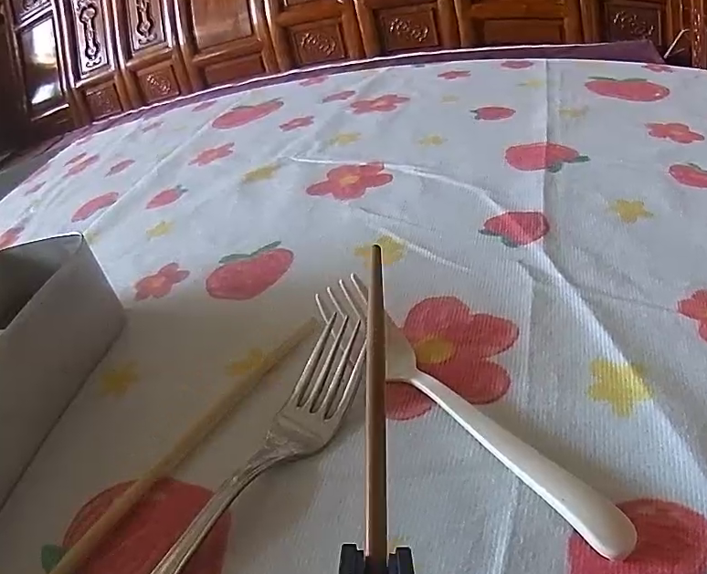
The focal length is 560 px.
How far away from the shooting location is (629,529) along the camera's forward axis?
13.3 centimetres

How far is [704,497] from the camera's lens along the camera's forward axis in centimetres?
14.0

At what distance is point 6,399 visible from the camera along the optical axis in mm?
214

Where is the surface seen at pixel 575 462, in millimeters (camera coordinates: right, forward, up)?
(71, 163, -53)

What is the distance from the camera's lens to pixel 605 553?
0.13m

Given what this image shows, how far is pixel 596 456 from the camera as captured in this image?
0.533 feet

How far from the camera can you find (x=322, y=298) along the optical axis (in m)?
0.26

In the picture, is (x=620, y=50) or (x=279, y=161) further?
(x=620, y=50)

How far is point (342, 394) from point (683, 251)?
179mm

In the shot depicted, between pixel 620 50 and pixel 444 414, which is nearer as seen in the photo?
pixel 444 414

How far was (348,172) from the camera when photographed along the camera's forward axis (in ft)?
1.26

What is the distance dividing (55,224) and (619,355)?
49.4 centimetres

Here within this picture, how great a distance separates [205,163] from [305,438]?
1.157ft

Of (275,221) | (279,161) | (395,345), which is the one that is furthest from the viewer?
(279,161)

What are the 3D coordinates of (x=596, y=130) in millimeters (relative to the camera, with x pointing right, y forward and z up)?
(173, 378, 124)

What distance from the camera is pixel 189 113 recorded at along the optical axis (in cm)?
68.2

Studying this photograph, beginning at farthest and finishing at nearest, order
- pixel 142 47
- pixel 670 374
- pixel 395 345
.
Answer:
1. pixel 142 47
2. pixel 395 345
3. pixel 670 374

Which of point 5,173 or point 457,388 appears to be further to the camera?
point 5,173

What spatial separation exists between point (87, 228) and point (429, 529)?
40.5 cm

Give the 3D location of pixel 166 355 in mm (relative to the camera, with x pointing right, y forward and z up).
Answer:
(-90, 261, -30)

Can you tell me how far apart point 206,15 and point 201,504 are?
1445 millimetres

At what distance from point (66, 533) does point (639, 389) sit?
0.738ft

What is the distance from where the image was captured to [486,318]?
230 millimetres
